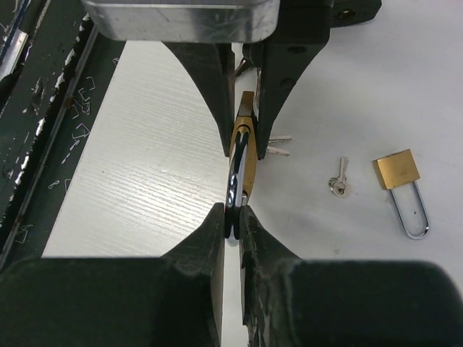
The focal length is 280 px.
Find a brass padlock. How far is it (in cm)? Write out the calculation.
Pixel: (396, 169)
Endpoints: (391, 154), (421, 238)
Size in the image = √((421 - 391)² + (238 - 154)²) = 89 px
True size ≈ 7.3 cm
Distance = focal length × true size / size in the image = 280 × 7.3 / 89 = 23.0 cm
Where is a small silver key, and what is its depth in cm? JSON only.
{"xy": [340, 187], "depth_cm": 23.5}
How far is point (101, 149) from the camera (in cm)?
25.1
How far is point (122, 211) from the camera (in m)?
0.24
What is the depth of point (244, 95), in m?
0.19
